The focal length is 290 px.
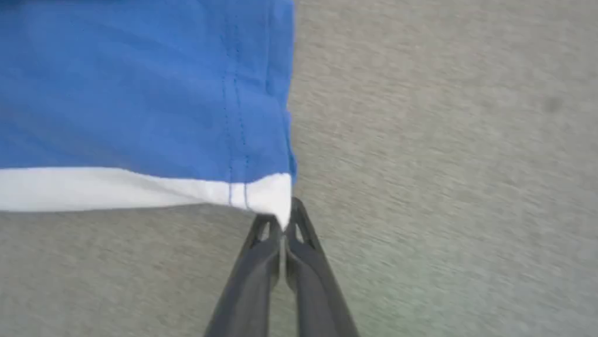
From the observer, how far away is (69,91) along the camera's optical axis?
118 mm

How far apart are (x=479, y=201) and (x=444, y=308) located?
0.045m

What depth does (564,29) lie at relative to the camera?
14.5 cm

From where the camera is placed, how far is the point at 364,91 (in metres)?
0.132

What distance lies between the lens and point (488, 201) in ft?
0.409

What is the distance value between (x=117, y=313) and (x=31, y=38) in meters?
0.131

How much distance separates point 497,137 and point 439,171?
0.098 ft

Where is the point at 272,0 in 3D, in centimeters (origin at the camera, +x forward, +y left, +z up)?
(12.7, 1.1, 7.3)

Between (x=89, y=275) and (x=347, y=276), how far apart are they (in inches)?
4.27

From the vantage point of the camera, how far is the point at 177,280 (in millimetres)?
114

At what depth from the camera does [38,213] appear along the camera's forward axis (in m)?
0.116

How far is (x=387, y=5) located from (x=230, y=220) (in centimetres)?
12.3

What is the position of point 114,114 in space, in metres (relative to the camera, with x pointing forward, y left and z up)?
(0.116, 0.078, 0.023)

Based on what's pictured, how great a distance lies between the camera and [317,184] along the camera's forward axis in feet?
0.403

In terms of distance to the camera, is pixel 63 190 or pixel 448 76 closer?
pixel 63 190

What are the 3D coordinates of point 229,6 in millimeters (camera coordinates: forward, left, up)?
(127, 31, 71)

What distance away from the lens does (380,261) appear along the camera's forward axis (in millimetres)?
118

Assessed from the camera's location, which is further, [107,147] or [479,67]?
[479,67]

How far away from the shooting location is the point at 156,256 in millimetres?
115

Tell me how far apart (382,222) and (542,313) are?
7.1 centimetres

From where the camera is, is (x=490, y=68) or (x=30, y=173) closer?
(x=30, y=173)
